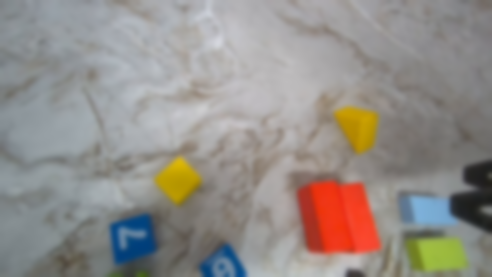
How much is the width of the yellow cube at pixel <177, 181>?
It measures about 0.031 m.
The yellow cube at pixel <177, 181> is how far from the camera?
Close to 0.188 m.
